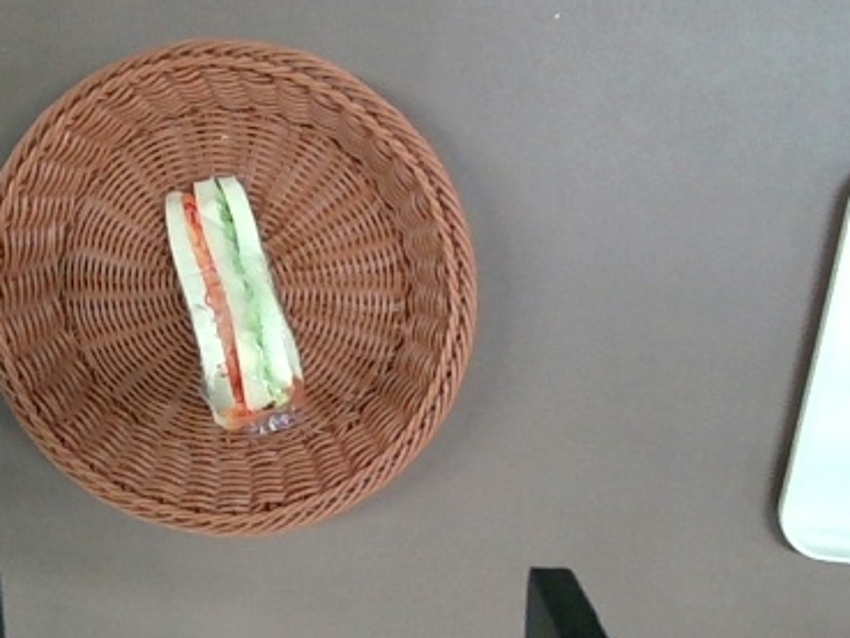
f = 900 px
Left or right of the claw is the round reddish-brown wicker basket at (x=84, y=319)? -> I'm going with left.
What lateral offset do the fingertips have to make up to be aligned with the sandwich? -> 36 mm to the left to line up with the sandwich.
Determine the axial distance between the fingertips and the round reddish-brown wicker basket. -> The round reddish-brown wicker basket is 408 mm ahead.
